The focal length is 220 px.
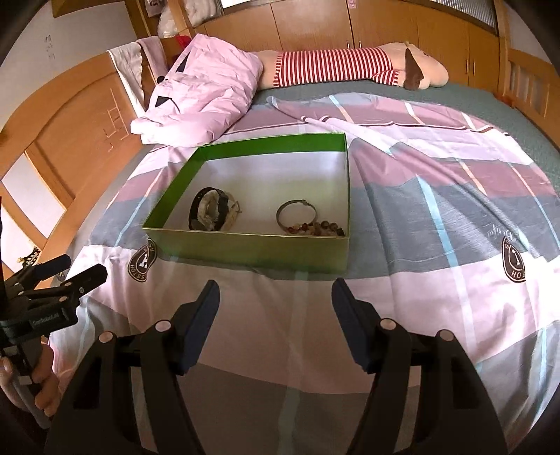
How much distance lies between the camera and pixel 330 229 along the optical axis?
0.28 metres

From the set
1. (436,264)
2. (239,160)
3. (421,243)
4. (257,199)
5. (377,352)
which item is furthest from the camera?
(239,160)

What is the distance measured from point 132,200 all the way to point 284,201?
0.42m

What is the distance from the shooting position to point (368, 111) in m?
0.51

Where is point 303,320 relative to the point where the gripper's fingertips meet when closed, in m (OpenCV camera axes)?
(0.028, 0.063, 0.088)

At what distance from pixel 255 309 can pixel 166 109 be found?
0.66 metres

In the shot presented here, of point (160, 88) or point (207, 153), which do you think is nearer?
point (207, 153)

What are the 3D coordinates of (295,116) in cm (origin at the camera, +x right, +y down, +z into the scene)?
(5.1, -30.1, 52.5)

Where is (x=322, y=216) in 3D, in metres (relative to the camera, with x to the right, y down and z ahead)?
(0.064, -0.016, 0.300)

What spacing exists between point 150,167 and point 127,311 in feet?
1.56

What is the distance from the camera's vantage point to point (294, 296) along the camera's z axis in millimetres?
237

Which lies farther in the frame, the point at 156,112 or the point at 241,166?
the point at 156,112

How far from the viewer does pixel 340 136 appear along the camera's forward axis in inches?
12.18

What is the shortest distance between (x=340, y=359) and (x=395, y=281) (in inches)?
4.23

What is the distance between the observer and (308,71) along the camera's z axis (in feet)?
2.42

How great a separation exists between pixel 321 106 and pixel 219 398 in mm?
715

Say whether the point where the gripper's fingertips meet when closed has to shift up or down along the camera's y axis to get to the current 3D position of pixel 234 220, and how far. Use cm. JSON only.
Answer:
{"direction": "up", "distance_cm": 4.9}

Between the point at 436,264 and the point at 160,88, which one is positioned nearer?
the point at 436,264

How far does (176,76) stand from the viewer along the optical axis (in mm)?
564

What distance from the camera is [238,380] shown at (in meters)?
0.18

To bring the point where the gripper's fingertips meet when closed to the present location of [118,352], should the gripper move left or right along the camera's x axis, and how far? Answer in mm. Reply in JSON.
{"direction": "left", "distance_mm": 63}

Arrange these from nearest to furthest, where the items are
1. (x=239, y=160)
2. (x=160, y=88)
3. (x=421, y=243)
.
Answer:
(x=421, y=243)
(x=239, y=160)
(x=160, y=88)

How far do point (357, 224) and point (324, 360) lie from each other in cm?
17.9

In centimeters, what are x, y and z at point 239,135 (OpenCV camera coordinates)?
(-10.3, -25.6, 54.9)

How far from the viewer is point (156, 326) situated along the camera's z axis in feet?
0.23

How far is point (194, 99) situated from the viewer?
0.54 meters

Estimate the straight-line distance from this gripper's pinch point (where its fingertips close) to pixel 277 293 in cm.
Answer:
12.2
